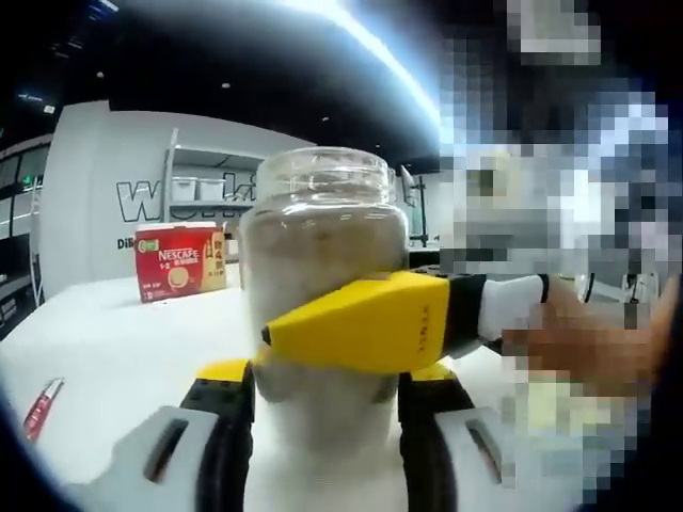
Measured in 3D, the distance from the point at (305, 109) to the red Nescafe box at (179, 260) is 9.6ft.
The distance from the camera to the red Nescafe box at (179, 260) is 1.5ft.
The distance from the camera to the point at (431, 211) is 15.0ft.
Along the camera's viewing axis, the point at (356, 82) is 6.6ft out.
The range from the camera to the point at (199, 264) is 1.7ft.
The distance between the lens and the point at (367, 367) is 0.2ft.
